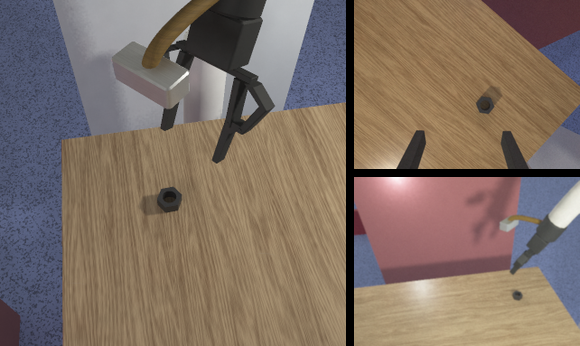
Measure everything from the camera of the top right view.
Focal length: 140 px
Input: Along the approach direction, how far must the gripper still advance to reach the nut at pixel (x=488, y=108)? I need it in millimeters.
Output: around 140 mm
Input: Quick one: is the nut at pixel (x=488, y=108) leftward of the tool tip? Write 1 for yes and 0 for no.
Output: 0
